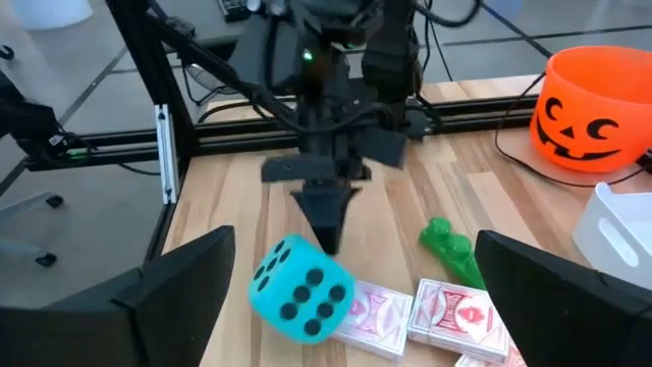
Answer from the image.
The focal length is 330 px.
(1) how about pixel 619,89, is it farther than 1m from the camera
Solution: no
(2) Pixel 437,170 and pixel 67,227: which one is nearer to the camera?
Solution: pixel 437,170
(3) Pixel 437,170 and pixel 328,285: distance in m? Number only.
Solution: 0.313
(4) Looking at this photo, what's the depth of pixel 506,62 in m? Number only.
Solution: 2.622
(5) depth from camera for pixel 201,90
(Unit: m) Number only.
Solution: 2.283
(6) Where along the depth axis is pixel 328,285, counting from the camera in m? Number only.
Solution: 0.299
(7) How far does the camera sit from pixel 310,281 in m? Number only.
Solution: 0.296
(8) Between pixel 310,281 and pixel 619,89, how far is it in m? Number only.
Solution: 0.563
